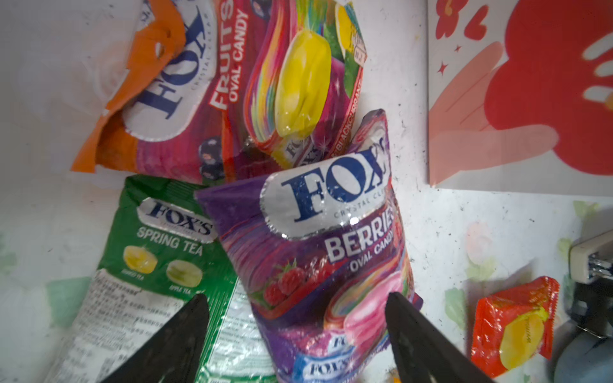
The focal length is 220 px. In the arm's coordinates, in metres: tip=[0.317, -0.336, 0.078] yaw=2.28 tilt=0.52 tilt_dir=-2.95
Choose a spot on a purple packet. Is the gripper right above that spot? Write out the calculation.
Purple packet: at (309, 224)
Where the gripper would land: (293, 300)
Gap right in the image ≈ 0.007 m
Gap up in the image ≈ 0.035 m
Image right, in the arm's axes = (cos(yaw), sin(yaw)) = (cos(2.28), sin(2.28)) = (-0.651, 0.759)
Image up, in the arm's axes = (-sin(yaw), cos(yaw)) = (-0.759, -0.651)
Move = gap right · image right + gap up · image up = 0.007 · (-0.651, 0.759) + 0.035 · (-0.759, -0.651) = (-0.031, -0.017) m
Goal = tip + move = (0.317, -0.336) + (-0.031, -0.017) = (0.286, -0.353) m
Length of the move = √((-0.031)² + (-0.017)²) = 0.035 m
Lined up (within 0.02 m)? 0.035 ≥ 0.02, so no
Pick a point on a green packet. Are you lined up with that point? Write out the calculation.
Green packet: at (164, 261)
Where the gripper would land: (293, 300)
Gap right in the image ≈ -0.062 m
Gap up in the image ≈ 0.012 m
Image right, in the arm's axes = (cos(yaw), sin(yaw)) = (cos(2.28), sin(2.28)) = (-0.651, 0.759)
Image up, in the arm's axes = (-sin(yaw), cos(yaw)) = (-0.759, -0.651)
Move = gap right · image right + gap up · image up = -0.062 · (-0.651, 0.759) + 0.012 · (-0.759, -0.651) = (0.031, -0.055) m
Goal = tip + move = (0.317, -0.336) + (0.031, -0.055) = (0.348, -0.391) m
Length of the move = √(0.031² + (-0.055)²) = 0.063 m
Lined up (within 0.02 m)? 0.063 ≥ 0.02, so no
